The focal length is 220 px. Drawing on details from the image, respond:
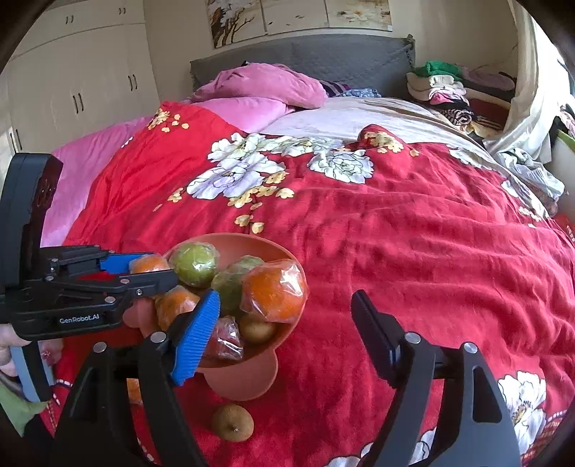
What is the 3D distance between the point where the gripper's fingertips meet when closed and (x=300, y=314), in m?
0.014

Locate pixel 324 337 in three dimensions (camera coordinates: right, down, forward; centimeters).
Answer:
(2.6, 6.6, 13.3)

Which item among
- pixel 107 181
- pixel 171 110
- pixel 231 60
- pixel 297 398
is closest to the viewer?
pixel 297 398

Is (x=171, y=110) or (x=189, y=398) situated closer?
(x=189, y=398)

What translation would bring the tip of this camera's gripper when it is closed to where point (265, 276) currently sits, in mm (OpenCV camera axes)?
(-12, -14, -7)

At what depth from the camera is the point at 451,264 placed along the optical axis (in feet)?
0.473

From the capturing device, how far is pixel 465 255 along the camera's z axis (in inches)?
5.63

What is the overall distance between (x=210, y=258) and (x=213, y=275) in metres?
0.015

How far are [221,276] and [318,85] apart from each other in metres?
1.012

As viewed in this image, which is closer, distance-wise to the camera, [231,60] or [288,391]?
[288,391]

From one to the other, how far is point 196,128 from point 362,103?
3.182 ft

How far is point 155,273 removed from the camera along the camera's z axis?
0.144 m

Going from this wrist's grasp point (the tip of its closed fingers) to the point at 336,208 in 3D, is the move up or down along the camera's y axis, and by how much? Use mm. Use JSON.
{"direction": "up", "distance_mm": 68}

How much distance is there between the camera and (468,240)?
0.162 meters

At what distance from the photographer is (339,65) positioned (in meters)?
1.380

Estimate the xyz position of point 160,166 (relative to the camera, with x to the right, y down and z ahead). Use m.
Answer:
(-0.253, -0.143, 0.379)

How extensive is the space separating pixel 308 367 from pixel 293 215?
16.1cm

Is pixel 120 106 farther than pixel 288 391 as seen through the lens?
Yes

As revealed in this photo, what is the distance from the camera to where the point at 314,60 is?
140.6 cm

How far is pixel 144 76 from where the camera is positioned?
66.60 inches

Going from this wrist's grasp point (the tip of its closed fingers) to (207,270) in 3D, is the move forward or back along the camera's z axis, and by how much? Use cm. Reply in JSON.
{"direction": "forward", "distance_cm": 4.8}

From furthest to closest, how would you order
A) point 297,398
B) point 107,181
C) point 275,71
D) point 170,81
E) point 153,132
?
point 170,81 → point 275,71 → point 153,132 → point 107,181 → point 297,398

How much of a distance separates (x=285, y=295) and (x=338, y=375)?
0.199 ft

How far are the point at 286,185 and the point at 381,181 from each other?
134 mm

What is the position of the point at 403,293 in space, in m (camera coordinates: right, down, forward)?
(0.089, 0.042, 0.145)

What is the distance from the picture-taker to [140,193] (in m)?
0.358

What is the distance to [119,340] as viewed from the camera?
0.473ft
